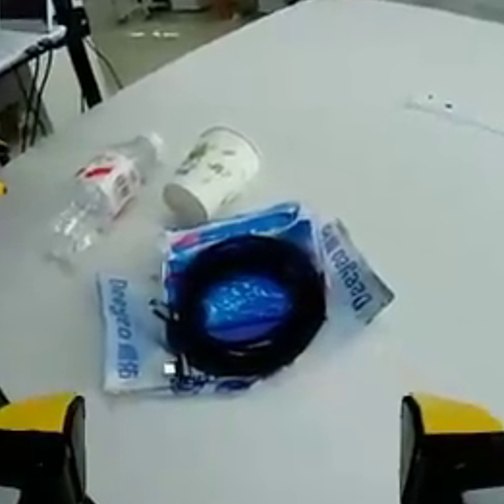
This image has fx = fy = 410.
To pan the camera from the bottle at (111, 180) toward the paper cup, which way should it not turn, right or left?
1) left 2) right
1)
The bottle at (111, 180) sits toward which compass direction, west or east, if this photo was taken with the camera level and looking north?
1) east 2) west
2)
